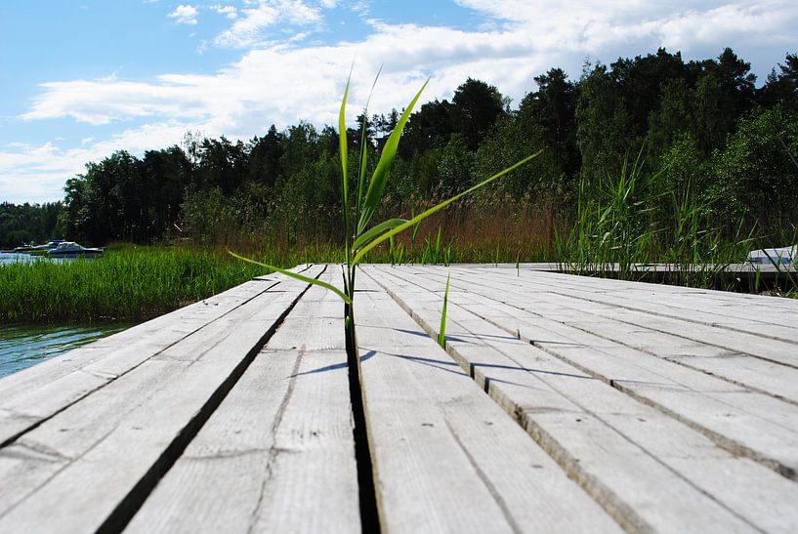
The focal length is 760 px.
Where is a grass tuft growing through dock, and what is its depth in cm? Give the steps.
Position in the image: (368, 208)
Opposite edges: (348, 346), (427, 79)
Apparent size = sqrt((427 - 348)^2 + (346 - 79)^2) = 278 px
Actual size: about 35.8 cm
Distance = focal length * actual size / apparent size = 760 * 35.8 / 278 = 97.9 cm
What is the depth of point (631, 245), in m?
1.331
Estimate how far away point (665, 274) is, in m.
1.364
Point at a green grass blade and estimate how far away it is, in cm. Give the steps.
Position in the image: (436, 209)
Opposite edges: (352, 260), (541, 150)
Apparent size = sqrt((541 - 352)^2 + (260 - 150)^2) = 219 px
Actual size: about 27.4 cm
Distance = focal length * actual size / apparent size = 760 * 27.4 / 219 = 95.1 cm
